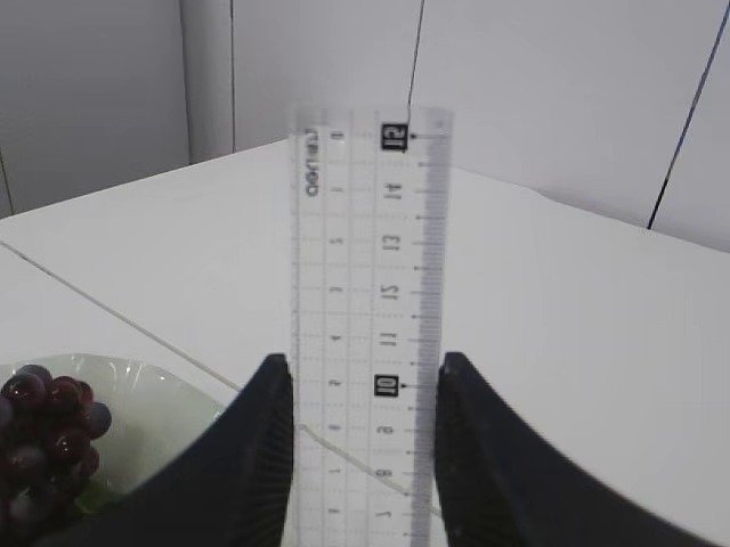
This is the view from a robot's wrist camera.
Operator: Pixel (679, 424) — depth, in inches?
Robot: approximately 16.6 in
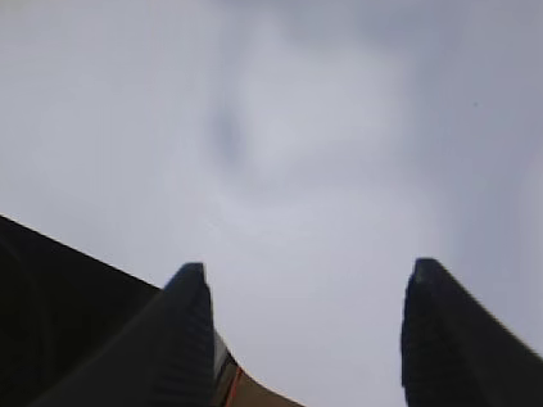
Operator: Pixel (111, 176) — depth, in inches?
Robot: approximately 12.3 in
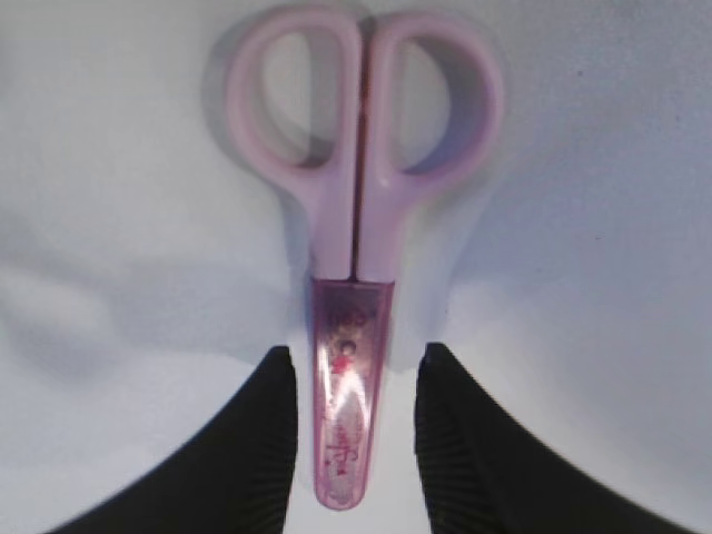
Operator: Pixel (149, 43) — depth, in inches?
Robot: approximately 4.1 in
